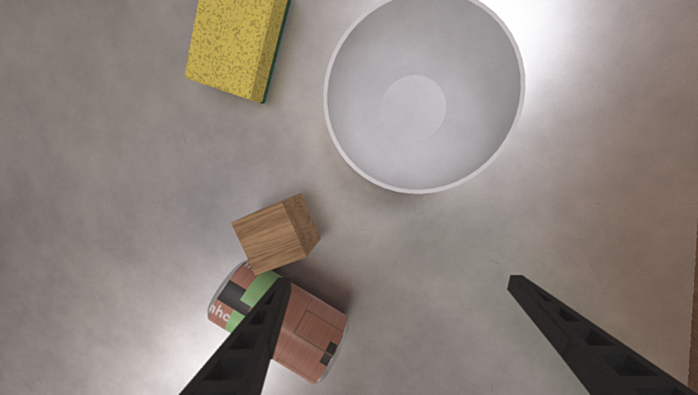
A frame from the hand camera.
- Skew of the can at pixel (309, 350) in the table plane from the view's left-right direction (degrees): 29 deg
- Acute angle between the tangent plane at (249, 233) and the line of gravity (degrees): 90 deg
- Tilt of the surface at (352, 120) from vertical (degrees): 36 deg
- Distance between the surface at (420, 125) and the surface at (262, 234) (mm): 171 millimetres
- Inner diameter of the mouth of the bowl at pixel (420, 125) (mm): 131 millimetres
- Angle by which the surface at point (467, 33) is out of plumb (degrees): 24 deg
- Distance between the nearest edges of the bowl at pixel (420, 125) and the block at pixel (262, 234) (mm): 67 millimetres
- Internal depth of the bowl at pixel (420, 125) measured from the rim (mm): 62 millimetres
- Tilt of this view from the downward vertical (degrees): 13 deg
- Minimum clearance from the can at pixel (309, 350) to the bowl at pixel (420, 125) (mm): 134 millimetres
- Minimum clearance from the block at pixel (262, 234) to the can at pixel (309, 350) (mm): 5 millimetres
